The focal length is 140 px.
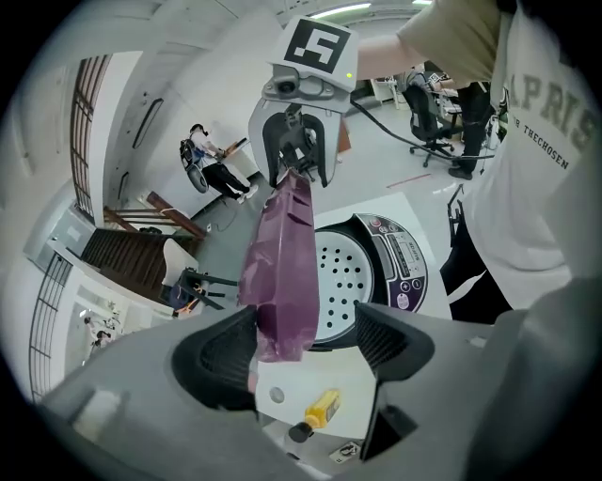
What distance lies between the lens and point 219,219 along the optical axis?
8.626 feet

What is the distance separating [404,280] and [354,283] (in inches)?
4.33

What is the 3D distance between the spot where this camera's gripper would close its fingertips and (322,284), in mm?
206

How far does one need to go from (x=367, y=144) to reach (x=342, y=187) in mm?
1157

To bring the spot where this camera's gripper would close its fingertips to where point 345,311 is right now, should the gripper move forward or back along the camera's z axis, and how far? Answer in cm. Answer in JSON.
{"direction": "forward", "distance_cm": 14.2}

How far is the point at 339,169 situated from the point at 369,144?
2.665 feet

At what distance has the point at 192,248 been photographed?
239.1 centimetres

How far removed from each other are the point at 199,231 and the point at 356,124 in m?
4.161

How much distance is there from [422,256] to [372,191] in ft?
5.344

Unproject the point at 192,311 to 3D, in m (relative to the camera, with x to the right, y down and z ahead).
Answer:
(-0.752, 0.511, 0.746)

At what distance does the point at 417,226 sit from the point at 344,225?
30.6 cm

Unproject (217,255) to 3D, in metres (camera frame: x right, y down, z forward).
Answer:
(-1.347, 0.298, 2.018)

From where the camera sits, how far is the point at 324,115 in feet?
0.426

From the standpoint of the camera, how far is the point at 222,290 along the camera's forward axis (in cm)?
148.9

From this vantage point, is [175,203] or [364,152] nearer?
[364,152]

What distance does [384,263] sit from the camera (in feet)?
0.664

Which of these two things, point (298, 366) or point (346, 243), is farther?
point (298, 366)

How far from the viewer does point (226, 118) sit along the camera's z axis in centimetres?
184.7

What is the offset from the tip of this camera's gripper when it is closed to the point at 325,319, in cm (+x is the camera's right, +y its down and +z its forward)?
(3.7, 11.5, 14.9)

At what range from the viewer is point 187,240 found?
2.446m

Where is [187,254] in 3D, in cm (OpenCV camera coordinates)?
(-83.4, 13.0, 85.0)

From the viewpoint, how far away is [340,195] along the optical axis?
178.3 cm

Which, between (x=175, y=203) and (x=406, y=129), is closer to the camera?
(x=406, y=129)

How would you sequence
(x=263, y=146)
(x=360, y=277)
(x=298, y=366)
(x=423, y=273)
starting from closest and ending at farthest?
(x=263, y=146)
(x=423, y=273)
(x=360, y=277)
(x=298, y=366)

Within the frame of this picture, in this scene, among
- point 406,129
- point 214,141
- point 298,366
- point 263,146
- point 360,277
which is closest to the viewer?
point 263,146

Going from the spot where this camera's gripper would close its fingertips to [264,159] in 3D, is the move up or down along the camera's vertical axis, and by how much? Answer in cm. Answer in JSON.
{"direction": "up", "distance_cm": 14.7}

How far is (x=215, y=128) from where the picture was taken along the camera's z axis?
6.345ft
